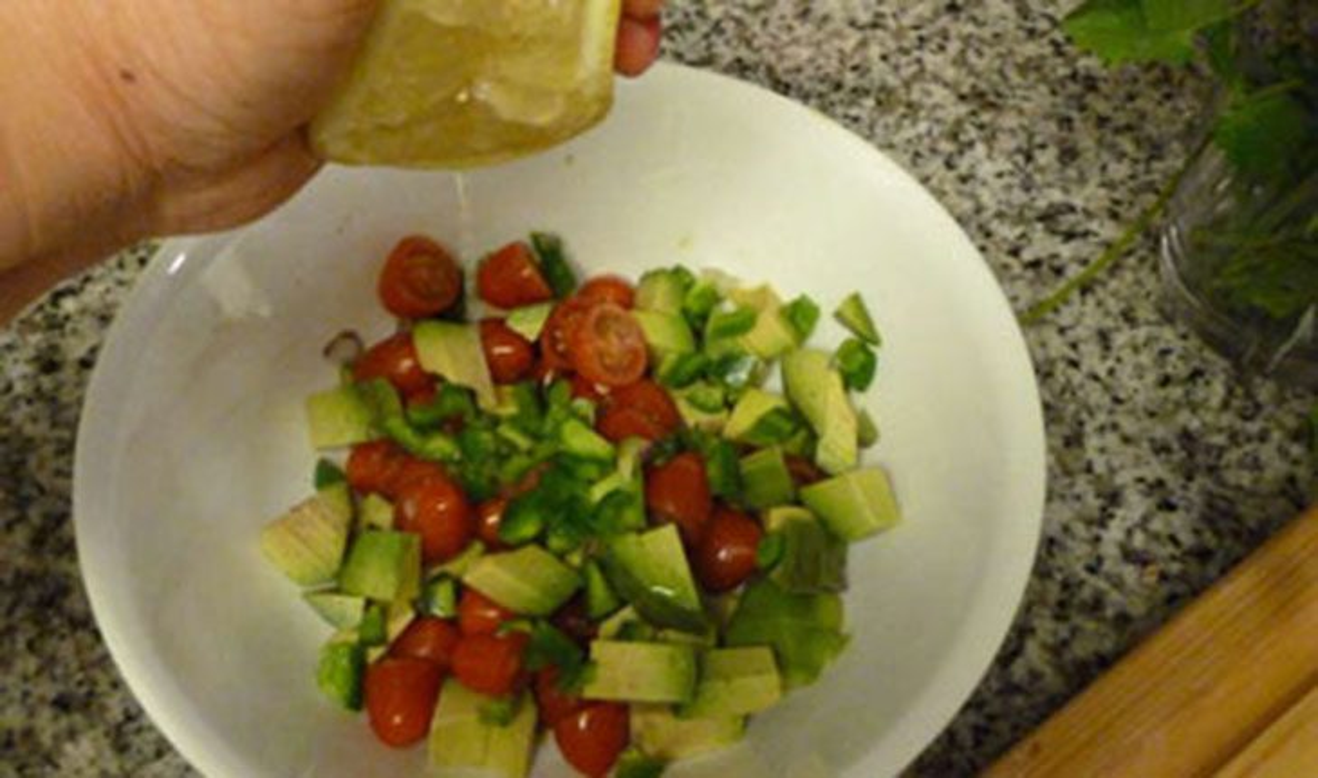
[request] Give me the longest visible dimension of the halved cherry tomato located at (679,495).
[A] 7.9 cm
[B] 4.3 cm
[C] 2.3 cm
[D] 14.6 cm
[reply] C
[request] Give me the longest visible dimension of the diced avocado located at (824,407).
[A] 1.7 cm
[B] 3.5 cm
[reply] B
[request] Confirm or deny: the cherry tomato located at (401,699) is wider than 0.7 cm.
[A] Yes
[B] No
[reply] A
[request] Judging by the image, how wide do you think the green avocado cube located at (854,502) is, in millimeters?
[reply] 18 mm
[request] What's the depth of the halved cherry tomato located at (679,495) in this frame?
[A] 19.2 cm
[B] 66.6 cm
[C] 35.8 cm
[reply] B
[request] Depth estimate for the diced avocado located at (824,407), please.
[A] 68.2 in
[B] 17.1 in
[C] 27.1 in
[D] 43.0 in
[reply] C
